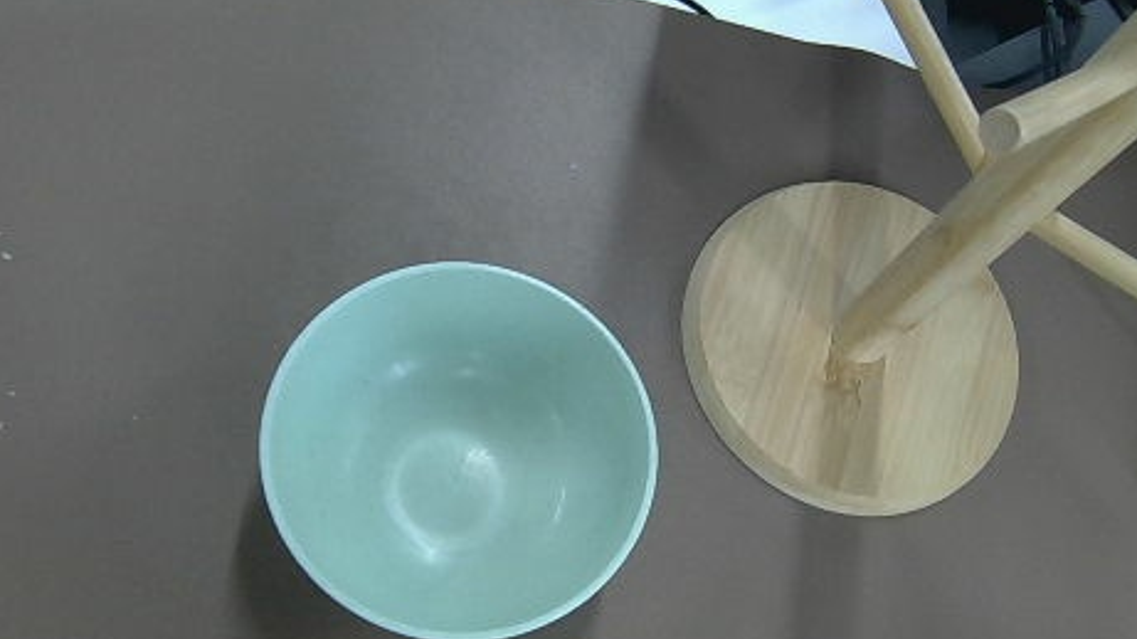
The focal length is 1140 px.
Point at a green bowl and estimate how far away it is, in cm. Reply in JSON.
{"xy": [462, 425], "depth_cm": 43.2}
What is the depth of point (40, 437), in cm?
41.5
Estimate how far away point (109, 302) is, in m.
0.435
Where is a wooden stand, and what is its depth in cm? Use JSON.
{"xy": [849, 351], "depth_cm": 46.9}
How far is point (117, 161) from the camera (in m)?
0.454
